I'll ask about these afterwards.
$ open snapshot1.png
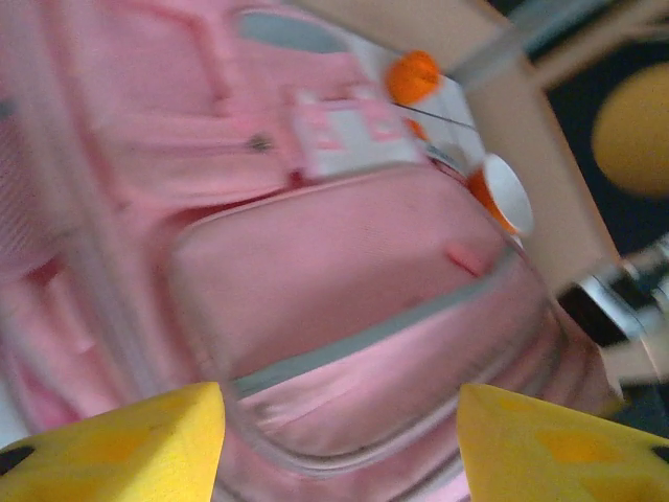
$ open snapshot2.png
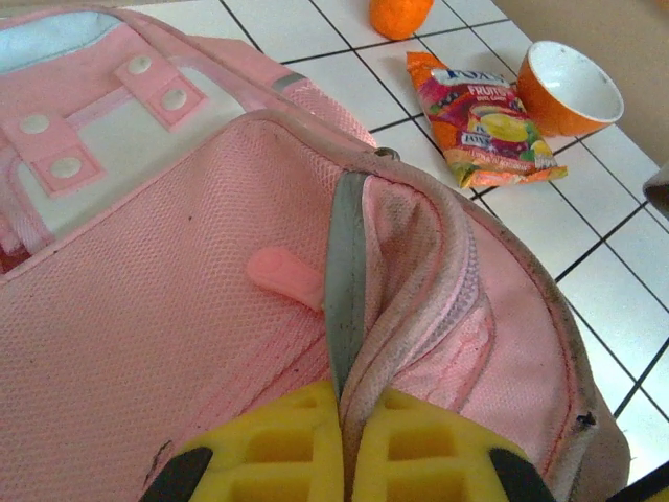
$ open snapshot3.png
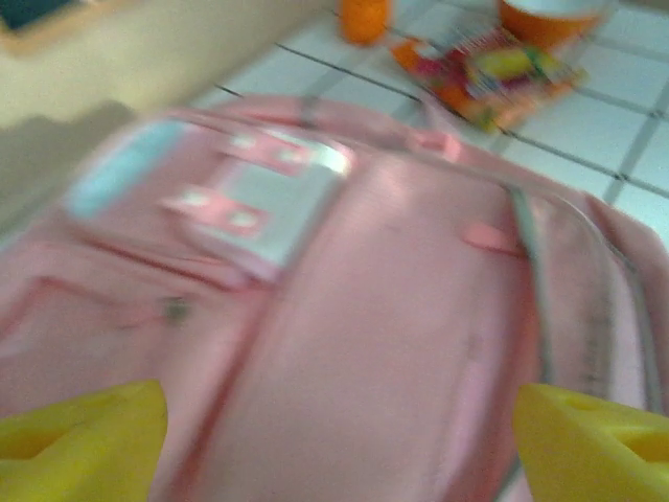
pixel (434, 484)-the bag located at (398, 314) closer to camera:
Pixel (434, 484)
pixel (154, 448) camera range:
8.9 cm
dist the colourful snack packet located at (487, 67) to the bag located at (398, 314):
31.1 cm
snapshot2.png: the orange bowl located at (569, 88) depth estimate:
46.7 cm
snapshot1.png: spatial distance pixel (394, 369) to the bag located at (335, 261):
7.0 cm
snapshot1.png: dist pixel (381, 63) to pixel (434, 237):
38.7 cm
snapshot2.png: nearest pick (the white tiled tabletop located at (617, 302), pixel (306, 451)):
Pixel (306, 451)
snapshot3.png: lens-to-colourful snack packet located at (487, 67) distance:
39.6 cm
